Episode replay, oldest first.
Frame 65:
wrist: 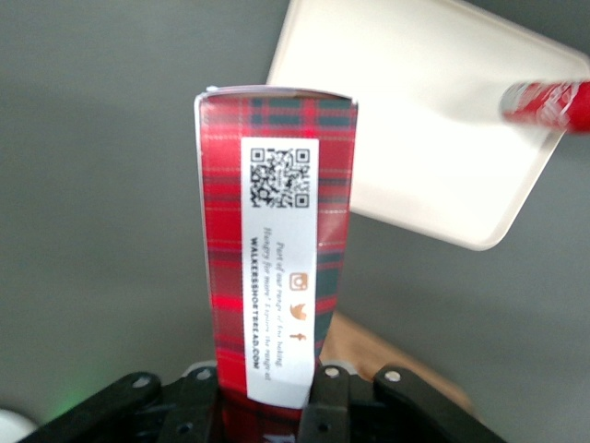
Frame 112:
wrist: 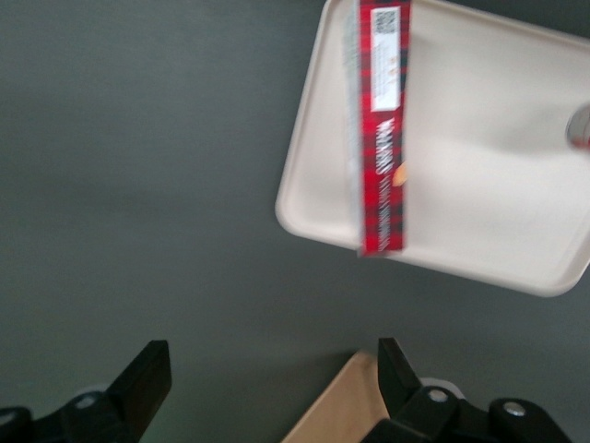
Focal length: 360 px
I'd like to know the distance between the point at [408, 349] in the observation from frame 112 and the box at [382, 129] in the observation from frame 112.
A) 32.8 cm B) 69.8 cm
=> A
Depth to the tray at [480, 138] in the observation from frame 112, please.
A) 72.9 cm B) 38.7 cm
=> B
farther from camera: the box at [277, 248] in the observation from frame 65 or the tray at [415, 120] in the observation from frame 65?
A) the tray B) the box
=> A
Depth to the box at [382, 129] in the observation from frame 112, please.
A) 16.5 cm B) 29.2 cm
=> B
